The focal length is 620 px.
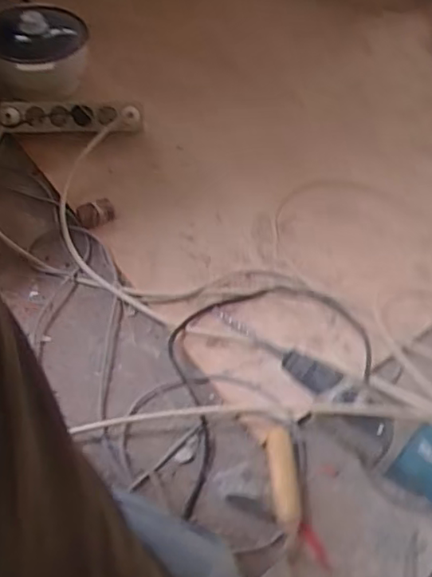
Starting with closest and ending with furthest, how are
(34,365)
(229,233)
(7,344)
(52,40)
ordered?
(7,344) → (34,365) → (229,233) → (52,40)

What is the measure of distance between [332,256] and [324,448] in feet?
1.107

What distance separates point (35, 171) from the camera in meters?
1.120

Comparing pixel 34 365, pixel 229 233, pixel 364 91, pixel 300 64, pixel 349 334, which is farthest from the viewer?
pixel 300 64

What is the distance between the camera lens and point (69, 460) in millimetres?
348

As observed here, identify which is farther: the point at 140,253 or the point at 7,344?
the point at 140,253

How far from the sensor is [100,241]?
3.318 ft

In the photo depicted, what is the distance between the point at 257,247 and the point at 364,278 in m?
0.184

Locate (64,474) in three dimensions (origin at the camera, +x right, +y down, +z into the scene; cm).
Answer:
(-8.4, 10.3, 34.4)

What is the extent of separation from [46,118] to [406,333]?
727 millimetres

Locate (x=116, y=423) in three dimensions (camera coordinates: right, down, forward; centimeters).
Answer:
(-12.6, 17.1, 78.8)

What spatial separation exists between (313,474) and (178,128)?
0.882 m

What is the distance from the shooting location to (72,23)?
121.7cm

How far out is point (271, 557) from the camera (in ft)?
2.457

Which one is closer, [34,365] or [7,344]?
[7,344]

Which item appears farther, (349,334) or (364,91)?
(364,91)

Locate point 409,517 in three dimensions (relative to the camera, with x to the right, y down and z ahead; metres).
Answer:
(0.249, 0.294, 0.800)

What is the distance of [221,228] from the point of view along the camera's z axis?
3.433 ft

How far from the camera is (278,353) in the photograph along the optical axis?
89.0 cm

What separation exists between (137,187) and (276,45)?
2.297 ft

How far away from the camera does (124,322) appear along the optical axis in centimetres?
92.9

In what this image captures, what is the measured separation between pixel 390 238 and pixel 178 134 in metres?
0.574

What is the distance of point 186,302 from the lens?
0.954 meters
